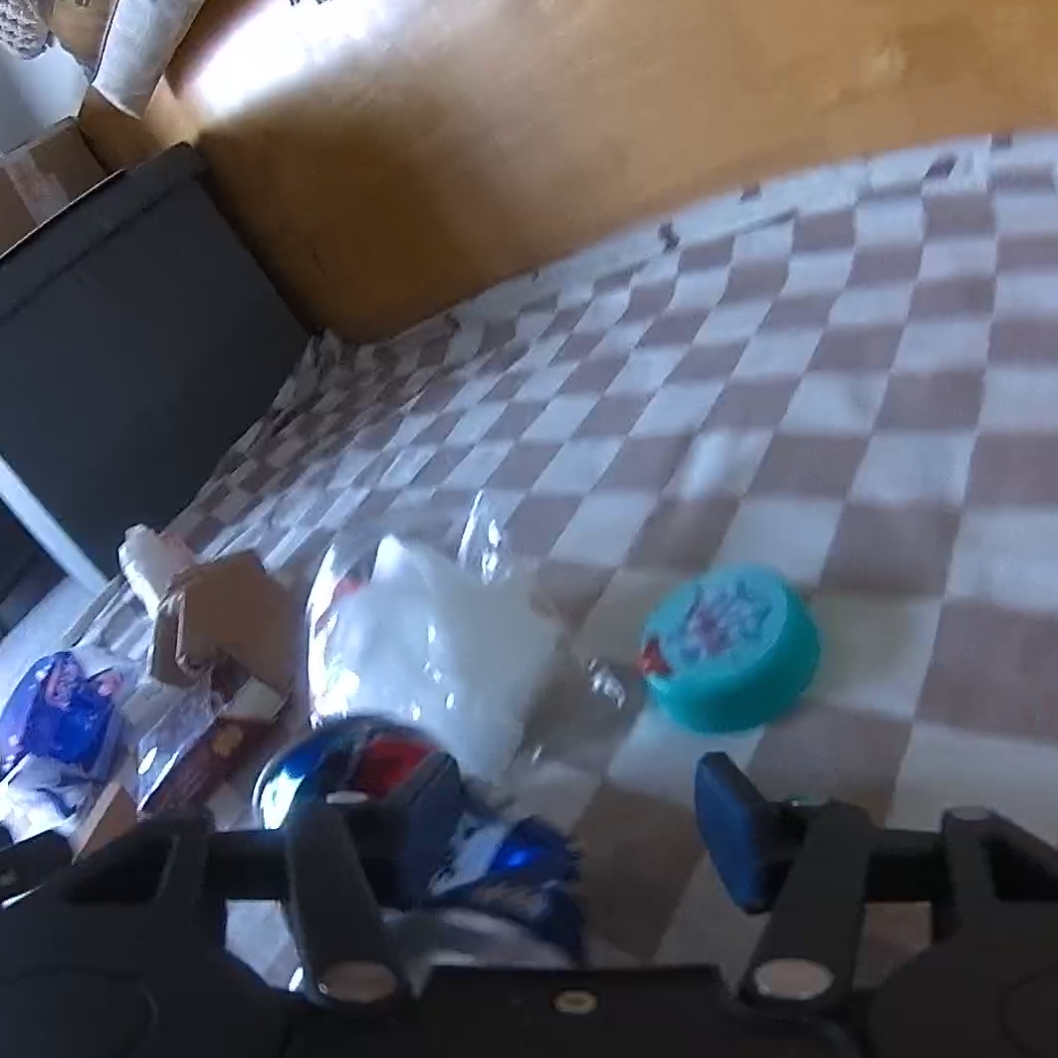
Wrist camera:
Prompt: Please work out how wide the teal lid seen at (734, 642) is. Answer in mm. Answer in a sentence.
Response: Edge to edge, the teal lid seen at (734, 642) spans 47 mm.

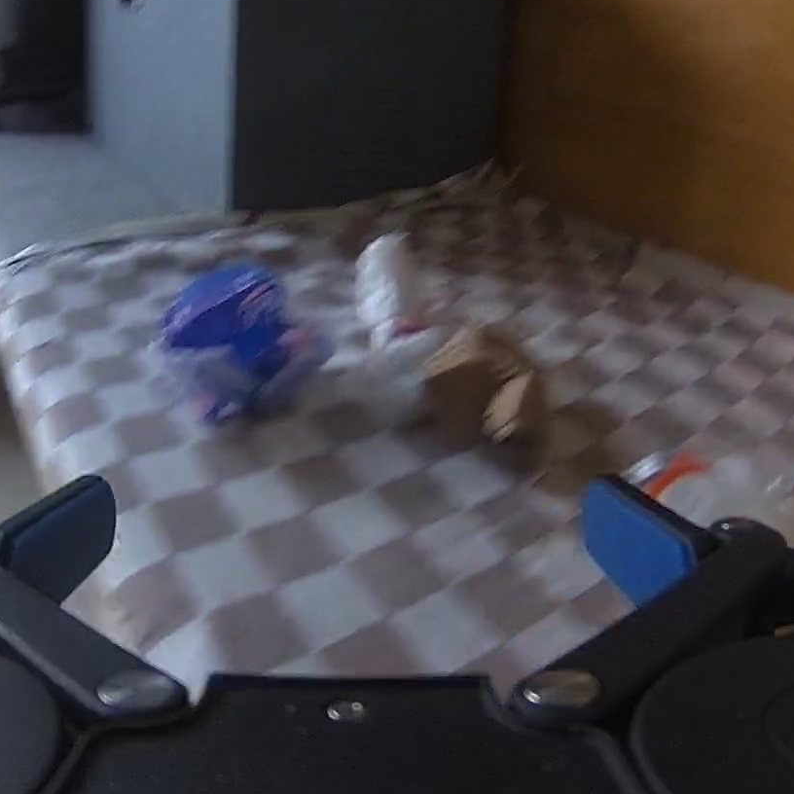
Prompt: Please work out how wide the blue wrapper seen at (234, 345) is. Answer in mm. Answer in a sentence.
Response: Edge to edge, the blue wrapper seen at (234, 345) spans 97 mm.

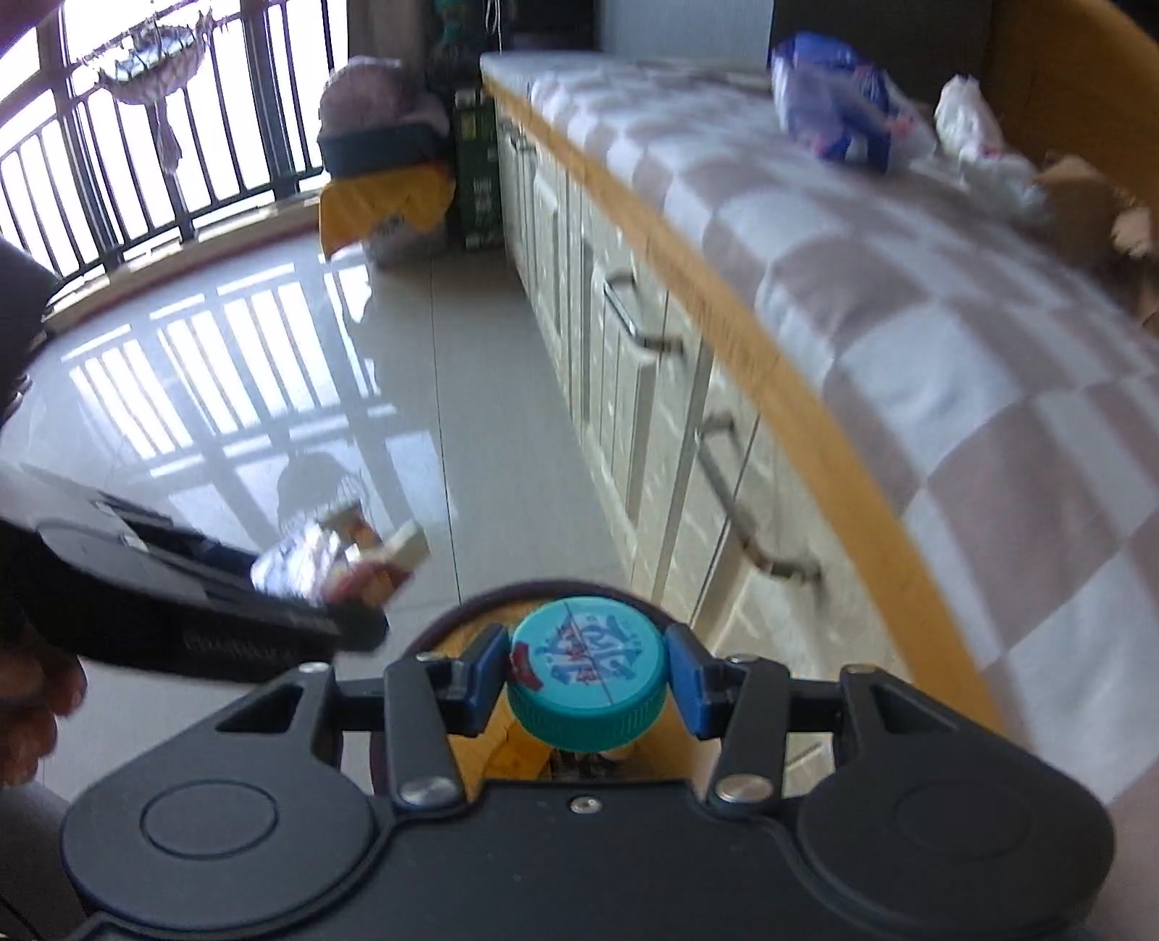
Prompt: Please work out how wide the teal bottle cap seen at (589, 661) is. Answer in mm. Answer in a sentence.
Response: Edge to edge, the teal bottle cap seen at (589, 661) spans 38 mm.

